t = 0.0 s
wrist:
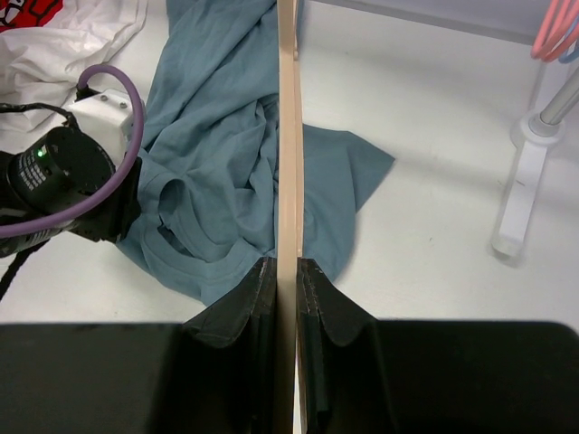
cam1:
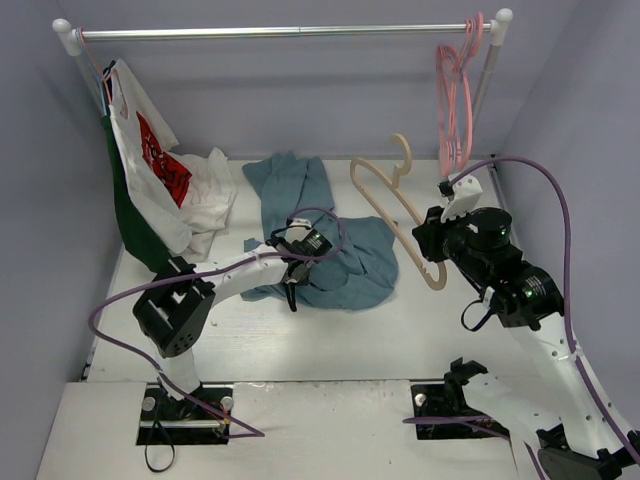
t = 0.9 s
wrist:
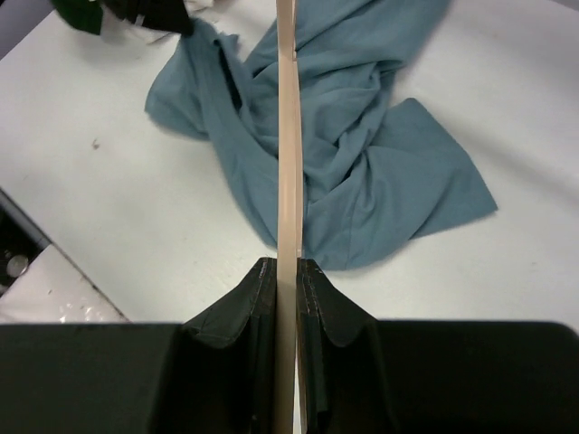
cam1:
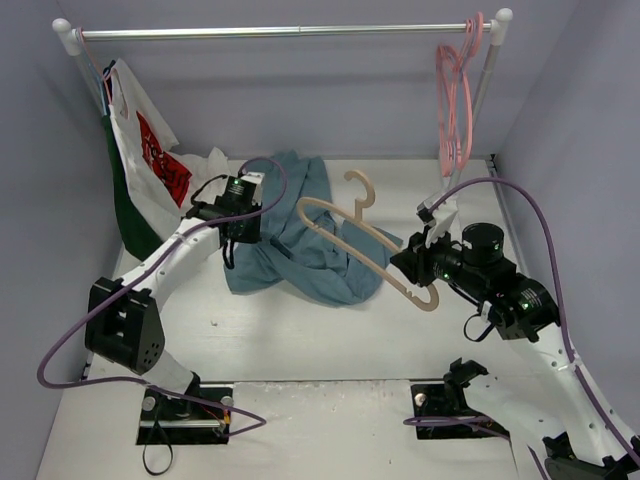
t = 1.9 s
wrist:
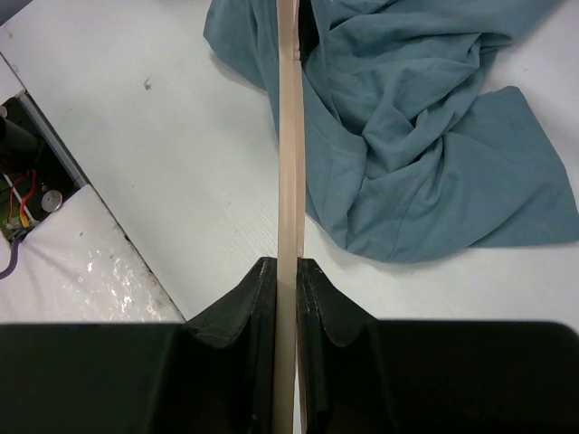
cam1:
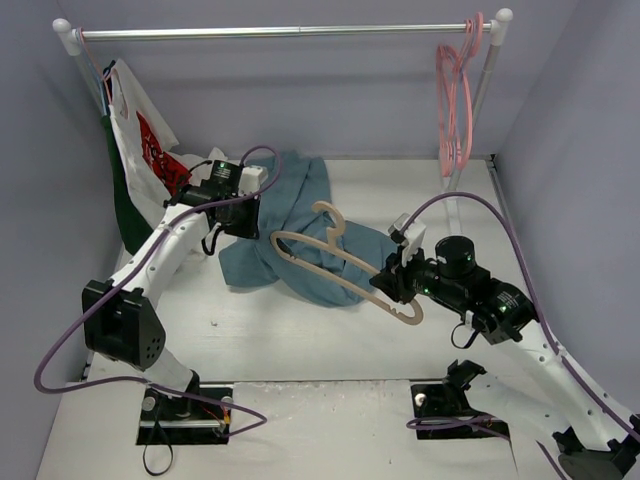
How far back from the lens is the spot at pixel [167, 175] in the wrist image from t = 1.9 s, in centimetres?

About 45 centimetres from the camera.

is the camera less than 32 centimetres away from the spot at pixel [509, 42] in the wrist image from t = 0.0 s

No.

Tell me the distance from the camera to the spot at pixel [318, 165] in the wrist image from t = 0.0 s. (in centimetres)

Looks like 48 centimetres.

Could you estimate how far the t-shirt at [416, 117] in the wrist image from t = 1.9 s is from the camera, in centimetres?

I'd say 38 centimetres.

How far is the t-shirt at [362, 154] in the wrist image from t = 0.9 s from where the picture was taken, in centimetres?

43 centimetres from the camera.

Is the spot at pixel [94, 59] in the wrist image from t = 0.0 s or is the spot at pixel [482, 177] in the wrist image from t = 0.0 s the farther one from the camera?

The spot at pixel [94, 59] in the wrist image from t = 0.0 s sits farther back.

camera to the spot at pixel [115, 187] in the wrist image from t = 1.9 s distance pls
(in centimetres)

About 46 centimetres from the camera.

